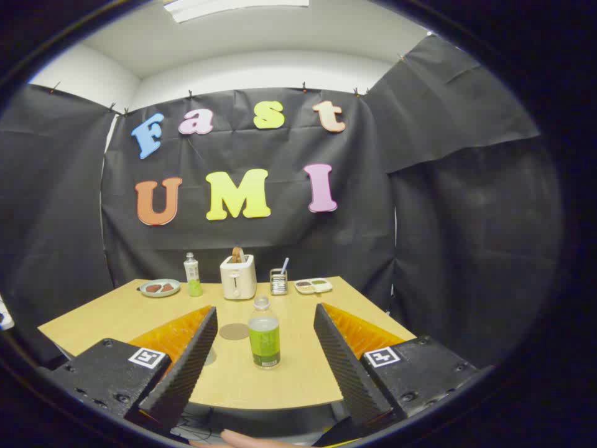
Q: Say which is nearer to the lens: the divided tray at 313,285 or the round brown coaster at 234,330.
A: The round brown coaster.
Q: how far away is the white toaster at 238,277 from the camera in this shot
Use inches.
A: Around 27.5 inches.
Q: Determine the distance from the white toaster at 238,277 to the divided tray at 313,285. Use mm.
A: Around 326 millimetres.
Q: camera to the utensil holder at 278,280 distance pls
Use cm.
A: Around 79.2 centimetres.
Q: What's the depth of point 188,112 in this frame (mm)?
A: Around 987 millimetres.
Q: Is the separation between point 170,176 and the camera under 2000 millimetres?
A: Yes.
